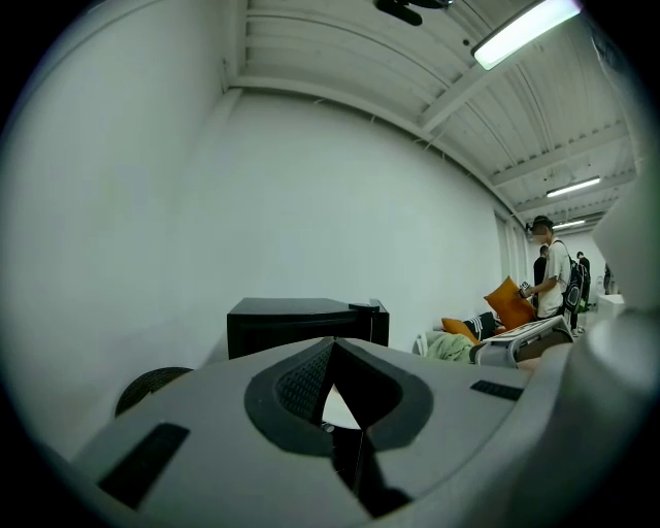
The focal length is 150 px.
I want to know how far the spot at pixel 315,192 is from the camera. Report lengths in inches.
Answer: Roughly 38.8 in from the viewpoint.
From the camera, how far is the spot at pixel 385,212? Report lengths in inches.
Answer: 45.3 in.
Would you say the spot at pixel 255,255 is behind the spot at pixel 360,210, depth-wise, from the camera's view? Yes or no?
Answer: no
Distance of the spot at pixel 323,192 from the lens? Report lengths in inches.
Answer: Looks like 39.5 in.
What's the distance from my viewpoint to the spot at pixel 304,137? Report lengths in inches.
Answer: About 39.5 in.
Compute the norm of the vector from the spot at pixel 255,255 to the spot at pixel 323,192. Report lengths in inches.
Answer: They're about 23.6 in apart.
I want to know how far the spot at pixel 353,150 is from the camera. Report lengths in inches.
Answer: Approximately 44.3 in.
